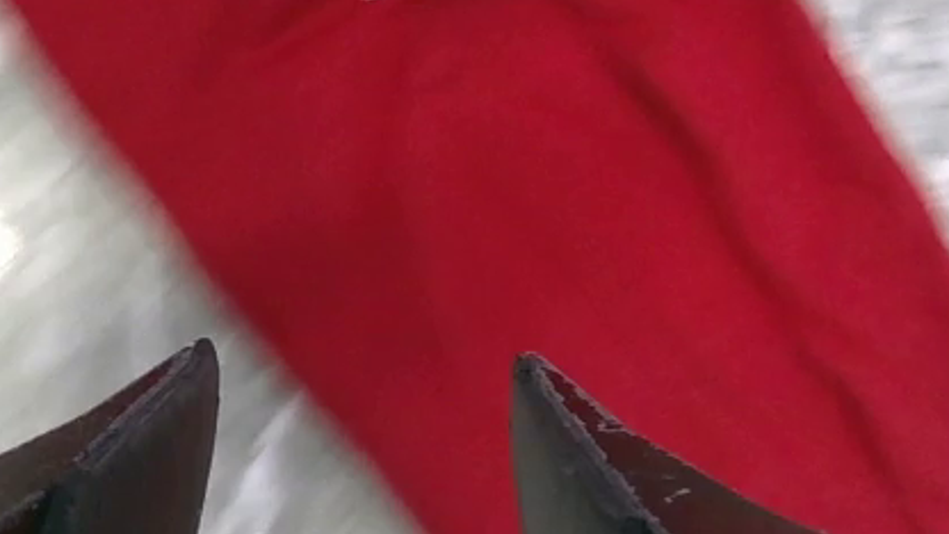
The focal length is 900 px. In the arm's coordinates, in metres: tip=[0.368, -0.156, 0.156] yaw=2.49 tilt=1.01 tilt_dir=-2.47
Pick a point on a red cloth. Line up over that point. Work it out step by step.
Red cloth: pixel (589, 147)
Going straight down, the gripper lands at: (216, 355)
Offset right in the image ≈ 0.131 m
Offset up in the image ≈ 0.076 m
Image right, in the arm's axes = (cos(yaw), sin(yaw)) = (cos(2.49), sin(2.49)) = (-0.795, 0.606)
Image up, in the arm's axes = (-sin(yaw), cos(yaw)) = (-0.606, -0.795)
Move = offset right · image right + offset up · image up = 0.131 · (-0.795, 0.606) + 0.076 · (-0.606, -0.795) = (-0.150, 0.019) m
Target = tip + move = (0.368, -0.156) + (-0.150, 0.019) = (0.218, -0.137) m
Distance to move = √((-0.150)² + 0.019²) = 0.151 m
Already lined up (within 0.02 m)? 0.151 ≥ 0.02, so no
